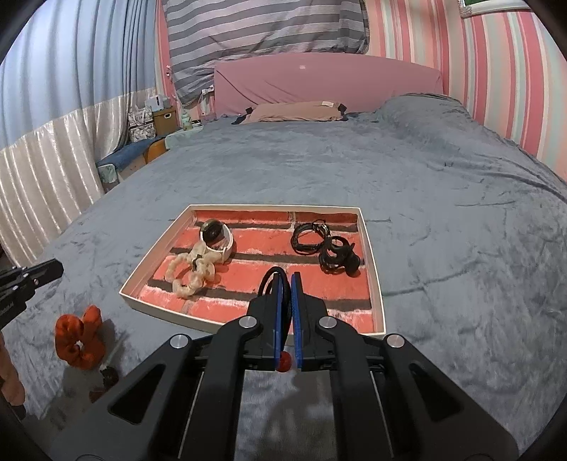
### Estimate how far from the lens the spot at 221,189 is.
546 mm

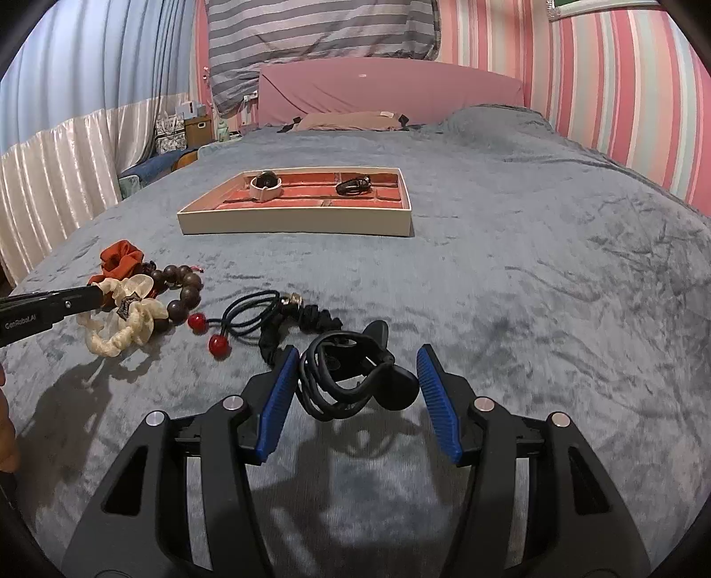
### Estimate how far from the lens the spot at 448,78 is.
1473 mm

